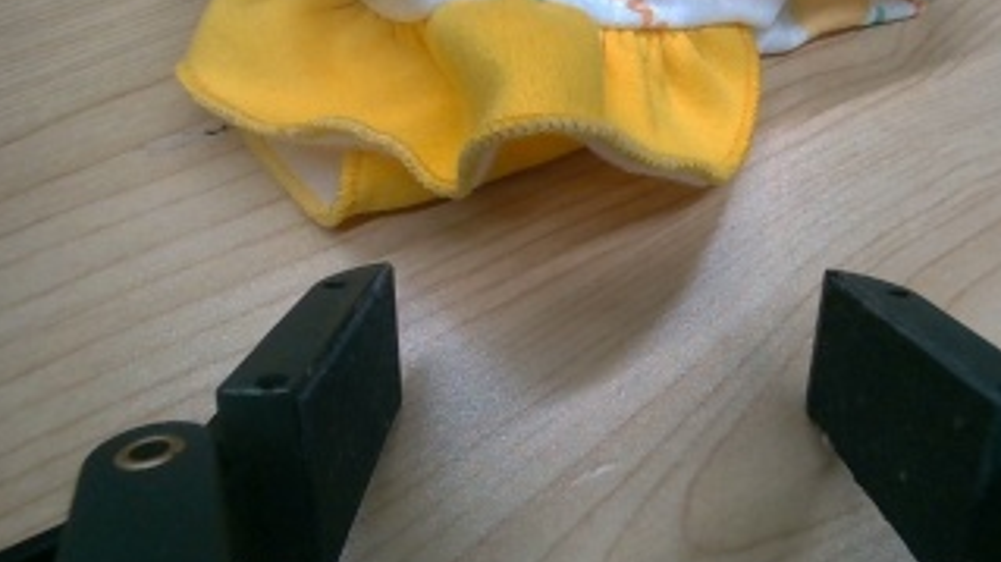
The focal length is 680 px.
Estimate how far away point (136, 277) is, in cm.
11.6
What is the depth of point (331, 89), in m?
0.114
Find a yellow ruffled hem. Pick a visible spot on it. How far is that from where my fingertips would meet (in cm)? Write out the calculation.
Where the fingertips would meet: at (598, 322), depth ≈ 11.4 cm
Yellow ruffled hem: at (390, 111), depth ≈ 11.2 cm
Ahead = object depth − fingertip depth = 11.2 − 11.4 = -0.2 cm
Right of the fingertips ≈ -3.4 cm
Down from the fingertips ≈ -3.5 cm
Total distance = √(ahead² + right² + down²) = √((-0.2)² + (-3.4)² + (-3.5)²) = 4.9 cm
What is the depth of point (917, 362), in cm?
7.2
